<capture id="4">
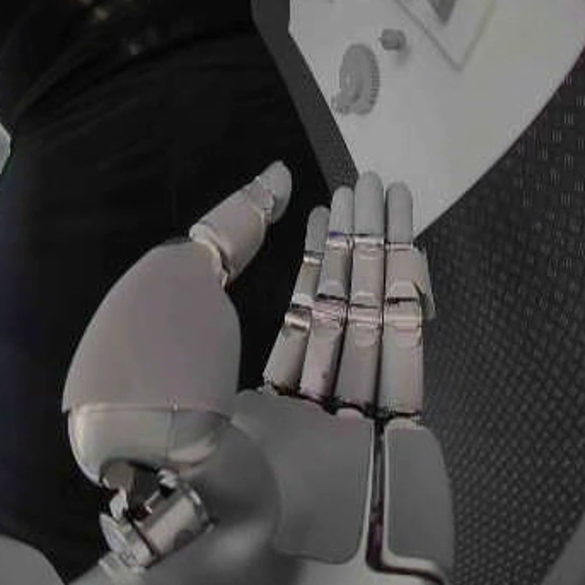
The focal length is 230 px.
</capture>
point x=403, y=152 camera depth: 19 centimetres.
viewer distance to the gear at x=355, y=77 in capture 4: 20 centimetres.
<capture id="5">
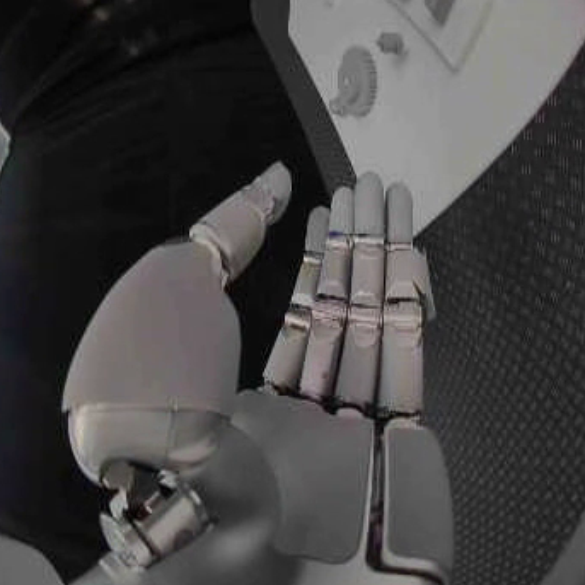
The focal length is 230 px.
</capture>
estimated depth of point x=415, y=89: 15 centimetres.
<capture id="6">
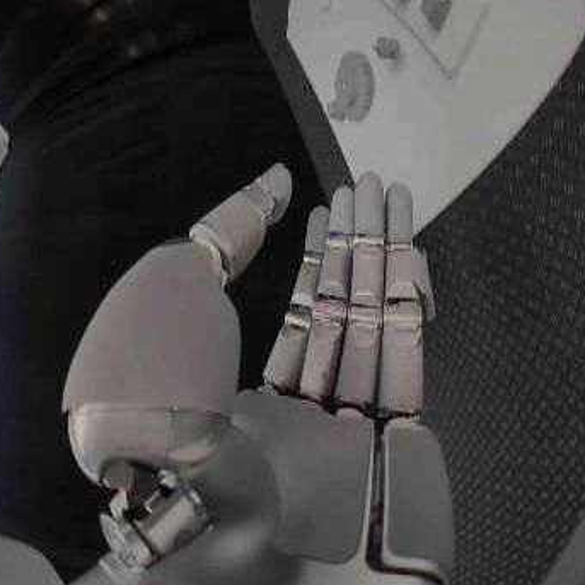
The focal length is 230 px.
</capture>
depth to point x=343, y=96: 22 centimetres.
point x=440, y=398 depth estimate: 21 centimetres.
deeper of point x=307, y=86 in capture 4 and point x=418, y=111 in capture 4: Point x=307, y=86 in capture 4.
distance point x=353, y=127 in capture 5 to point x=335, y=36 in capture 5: 10 centimetres.
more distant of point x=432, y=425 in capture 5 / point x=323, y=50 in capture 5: Point x=323, y=50 in capture 5.
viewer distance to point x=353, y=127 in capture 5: 26 centimetres.
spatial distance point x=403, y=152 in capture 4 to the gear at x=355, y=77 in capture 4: 8 centimetres.
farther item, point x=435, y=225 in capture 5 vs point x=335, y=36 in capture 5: Point x=335, y=36 in capture 5.
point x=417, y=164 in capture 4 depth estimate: 18 centimetres.
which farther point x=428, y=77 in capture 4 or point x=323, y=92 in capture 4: Point x=323, y=92 in capture 4.
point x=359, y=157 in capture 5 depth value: 28 centimetres.
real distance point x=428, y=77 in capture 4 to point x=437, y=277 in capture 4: 14 centimetres.
